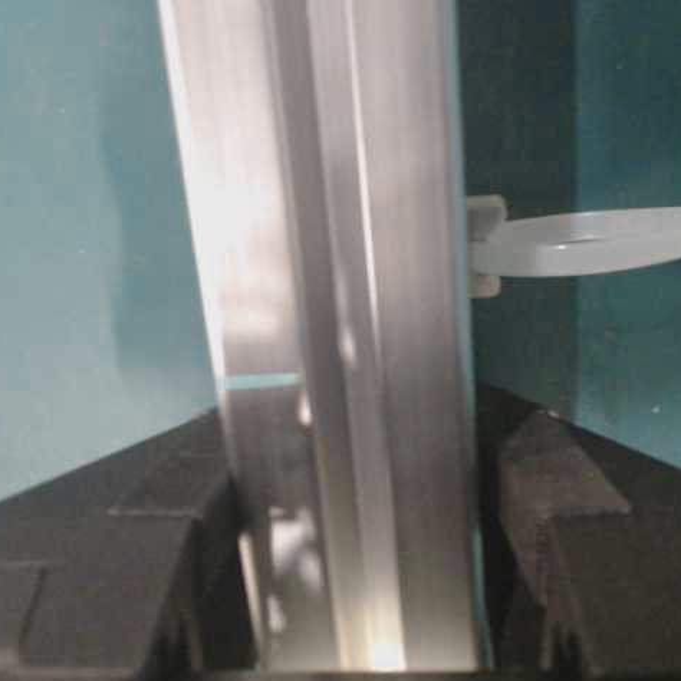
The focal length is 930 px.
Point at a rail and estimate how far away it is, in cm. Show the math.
Pixel: (331, 289)
Edges: (209, 342), (468, 327)
Size in pixels = √((468 - 209)² + (342 - 327)²) = 259 px
True size ≈ 3.1 cm
Distance from the camera = focal length × true size / size in pixels = 930 × 3.1 / 259 = 11.1 cm
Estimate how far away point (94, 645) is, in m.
0.08
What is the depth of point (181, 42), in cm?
10.2
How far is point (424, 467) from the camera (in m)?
0.12
